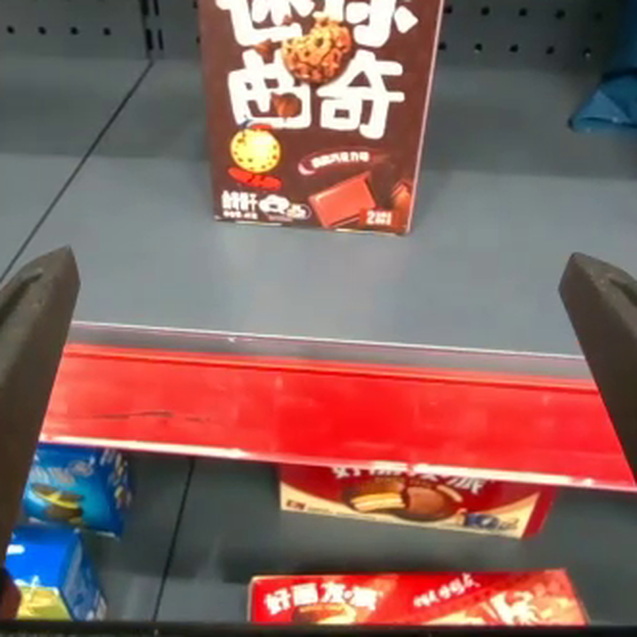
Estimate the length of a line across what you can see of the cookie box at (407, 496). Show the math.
Physical size ≈ 26.5 cm
Edges: (280, 482), (546, 513)
Size in pixels = √((546 - 280)² + (513 - 482)²) = 268 px
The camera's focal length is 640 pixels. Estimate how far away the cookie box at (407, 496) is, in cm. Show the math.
Distance from the camera = focal length · physical size / size in pixels = 640 · 26.5 / 268 = 63.3 cm
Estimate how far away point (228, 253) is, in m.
0.287
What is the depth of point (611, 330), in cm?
10.6
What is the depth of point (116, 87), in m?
0.434
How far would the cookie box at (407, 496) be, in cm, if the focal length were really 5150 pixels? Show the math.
Distance from the camera = focal length · physical size / size in pixels = 5150 · 26.5 / 268 = 509.2 cm
